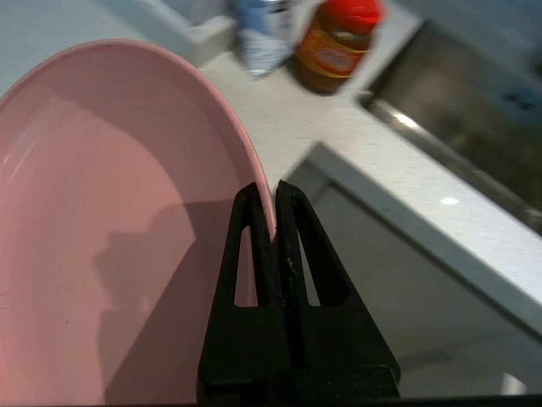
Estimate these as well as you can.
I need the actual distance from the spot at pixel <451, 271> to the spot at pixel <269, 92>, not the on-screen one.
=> Approx. 0.315 m
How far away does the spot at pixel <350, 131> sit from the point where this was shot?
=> Approx. 0.458 m
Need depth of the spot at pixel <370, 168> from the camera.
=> Approx. 0.441 m
